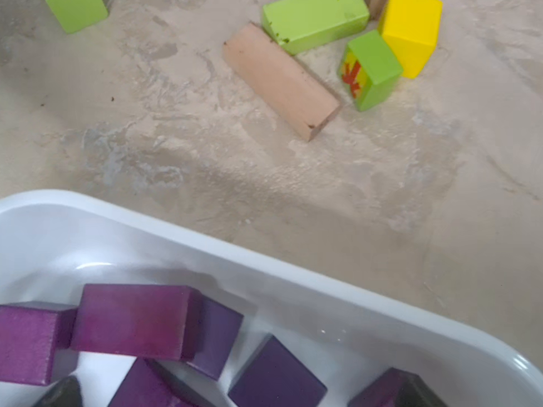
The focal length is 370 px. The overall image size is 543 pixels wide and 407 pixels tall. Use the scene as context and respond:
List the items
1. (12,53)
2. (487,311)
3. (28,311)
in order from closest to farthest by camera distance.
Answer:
1. (28,311)
2. (487,311)
3. (12,53)

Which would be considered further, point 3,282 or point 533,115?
point 533,115

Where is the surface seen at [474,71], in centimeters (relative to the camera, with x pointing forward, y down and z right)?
(24.3, -7.7, 12.5)

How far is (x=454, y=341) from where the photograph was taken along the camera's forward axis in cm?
14.0

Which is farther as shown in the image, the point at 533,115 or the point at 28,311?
the point at 533,115

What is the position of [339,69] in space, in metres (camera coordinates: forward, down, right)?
(0.231, -0.076, 0.040)

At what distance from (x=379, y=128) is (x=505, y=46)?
0.101 m

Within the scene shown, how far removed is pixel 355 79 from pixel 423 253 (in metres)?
0.098

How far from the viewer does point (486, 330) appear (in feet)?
0.667

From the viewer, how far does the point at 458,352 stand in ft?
0.487

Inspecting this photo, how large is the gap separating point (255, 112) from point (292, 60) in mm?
36

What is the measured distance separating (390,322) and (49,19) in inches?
10.37

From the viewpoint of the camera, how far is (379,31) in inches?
8.57

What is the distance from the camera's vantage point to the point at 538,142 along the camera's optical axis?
0.764 ft

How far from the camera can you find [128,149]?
21.5cm

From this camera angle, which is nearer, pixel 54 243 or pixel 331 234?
pixel 54 243

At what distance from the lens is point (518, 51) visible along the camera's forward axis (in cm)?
24.9

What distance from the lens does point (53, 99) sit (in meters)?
0.221

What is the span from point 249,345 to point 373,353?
6.2 centimetres

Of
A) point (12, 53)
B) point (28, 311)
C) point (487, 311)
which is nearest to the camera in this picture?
point (28, 311)

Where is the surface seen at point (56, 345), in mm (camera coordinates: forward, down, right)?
(162, 59, -97)

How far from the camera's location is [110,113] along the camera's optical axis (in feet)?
0.724

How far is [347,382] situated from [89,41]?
0.242m
